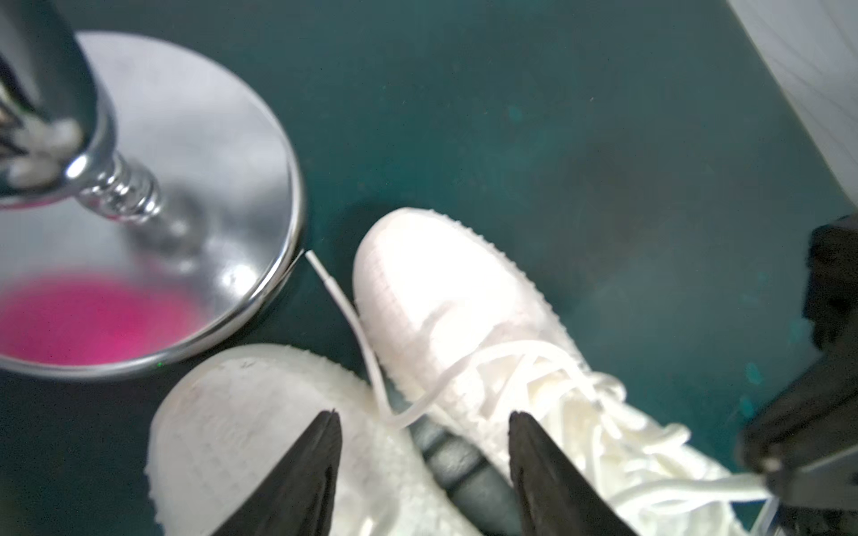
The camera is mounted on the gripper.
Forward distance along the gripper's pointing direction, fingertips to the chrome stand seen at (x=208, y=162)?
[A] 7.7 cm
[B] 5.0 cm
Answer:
[A]
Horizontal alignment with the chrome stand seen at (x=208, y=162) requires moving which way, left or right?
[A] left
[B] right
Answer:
[A]
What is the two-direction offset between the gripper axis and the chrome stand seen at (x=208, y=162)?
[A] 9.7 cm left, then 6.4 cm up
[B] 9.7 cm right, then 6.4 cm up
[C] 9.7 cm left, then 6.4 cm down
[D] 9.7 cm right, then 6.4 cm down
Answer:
[A]
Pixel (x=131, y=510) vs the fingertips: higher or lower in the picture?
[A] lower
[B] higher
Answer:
[A]
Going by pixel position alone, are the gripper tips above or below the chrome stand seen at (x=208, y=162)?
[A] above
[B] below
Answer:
[B]
